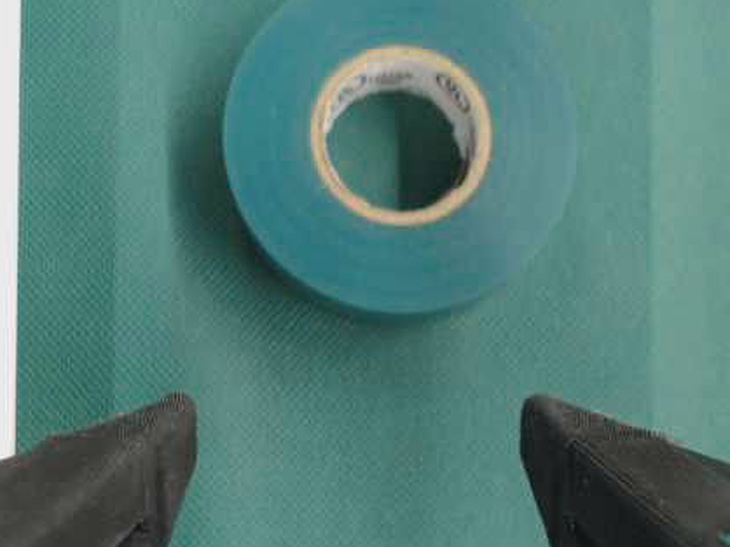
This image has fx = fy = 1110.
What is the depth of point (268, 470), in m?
0.235
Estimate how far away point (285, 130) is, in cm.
22.5
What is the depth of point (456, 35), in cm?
22.8
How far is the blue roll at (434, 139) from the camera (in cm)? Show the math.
True size ≈ 7.1 cm
Edge pixels: (224, 139), (575, 139)
Size in the image = 575 − 224 = 351 px
Distance = focal length × true size / size in the image = 1110 × 7.1 / 351 = 22.5 cm
